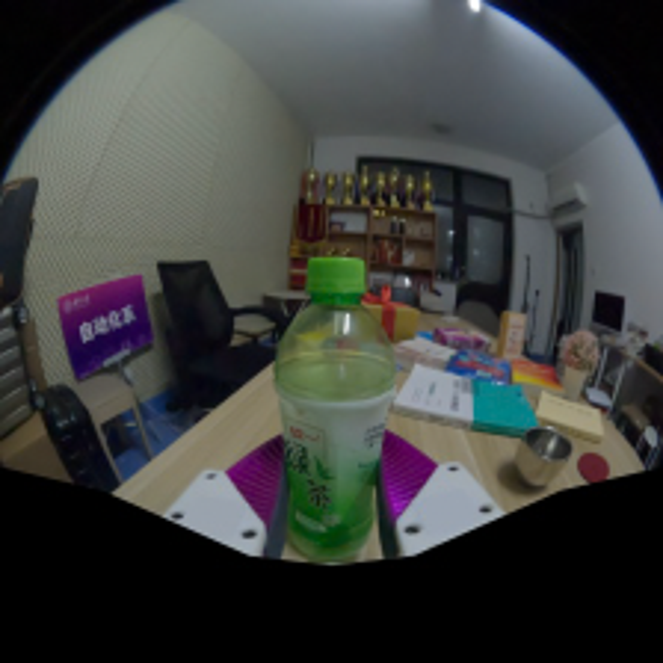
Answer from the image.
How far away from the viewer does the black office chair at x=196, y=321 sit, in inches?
47.6

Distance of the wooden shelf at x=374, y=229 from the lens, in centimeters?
298.0

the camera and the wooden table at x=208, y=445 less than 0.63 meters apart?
Yes.

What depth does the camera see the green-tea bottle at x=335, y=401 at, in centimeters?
9.0

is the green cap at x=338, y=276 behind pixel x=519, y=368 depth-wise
No.

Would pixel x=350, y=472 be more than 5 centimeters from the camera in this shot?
Yes.

